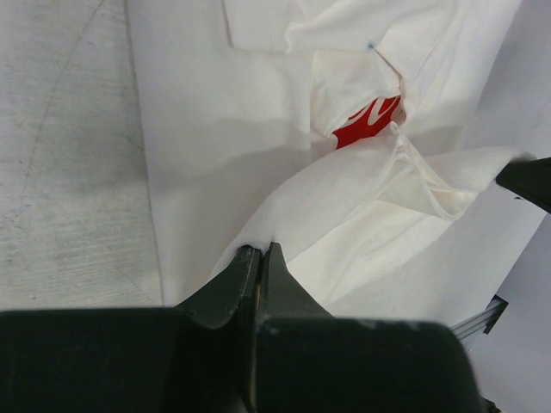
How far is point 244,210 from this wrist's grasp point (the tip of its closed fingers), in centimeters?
6.6

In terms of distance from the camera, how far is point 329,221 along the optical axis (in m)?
0.181

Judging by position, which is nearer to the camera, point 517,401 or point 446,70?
point 446,70

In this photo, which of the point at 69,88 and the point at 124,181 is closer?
the point at 69,88

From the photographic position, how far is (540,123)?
0.375m

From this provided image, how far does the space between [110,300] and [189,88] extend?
12.8 centimetres

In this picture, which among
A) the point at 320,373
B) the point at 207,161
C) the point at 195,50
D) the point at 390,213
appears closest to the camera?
the point at 320,373

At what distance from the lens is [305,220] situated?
172mm

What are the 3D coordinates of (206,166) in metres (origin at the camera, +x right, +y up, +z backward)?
(-0.037, 0.024, -0.184)

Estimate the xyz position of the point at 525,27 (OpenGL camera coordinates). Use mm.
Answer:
(205, 149, -273)

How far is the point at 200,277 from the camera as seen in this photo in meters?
0.222

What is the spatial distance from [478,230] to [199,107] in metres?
0.410

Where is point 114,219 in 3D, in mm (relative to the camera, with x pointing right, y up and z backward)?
(-82, -5, -173)

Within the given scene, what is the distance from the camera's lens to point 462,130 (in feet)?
0.966

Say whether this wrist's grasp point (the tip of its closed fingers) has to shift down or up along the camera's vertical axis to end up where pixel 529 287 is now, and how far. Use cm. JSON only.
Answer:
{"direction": "down", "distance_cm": 13.5}

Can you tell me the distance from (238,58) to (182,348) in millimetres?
154

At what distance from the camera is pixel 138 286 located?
201 millimetres

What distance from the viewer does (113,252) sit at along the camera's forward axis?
0.595 ft

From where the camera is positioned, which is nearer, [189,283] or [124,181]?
[124,181]

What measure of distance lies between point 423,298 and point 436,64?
33.1cm

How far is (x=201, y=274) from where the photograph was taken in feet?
0.725

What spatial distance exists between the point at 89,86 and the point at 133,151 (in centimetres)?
3.4

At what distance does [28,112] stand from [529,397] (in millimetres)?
926

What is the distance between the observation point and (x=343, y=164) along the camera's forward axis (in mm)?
190

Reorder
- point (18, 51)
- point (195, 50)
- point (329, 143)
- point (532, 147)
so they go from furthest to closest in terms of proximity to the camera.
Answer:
point (532, 147) → point (329, 143) → point (195, 50) → point (18, 51)

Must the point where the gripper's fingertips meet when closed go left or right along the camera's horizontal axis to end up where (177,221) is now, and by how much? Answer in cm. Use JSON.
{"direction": "left", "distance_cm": 5.0}

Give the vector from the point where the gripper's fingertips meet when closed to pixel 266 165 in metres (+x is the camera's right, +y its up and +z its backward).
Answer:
(0.001, 0.044, -0.053)
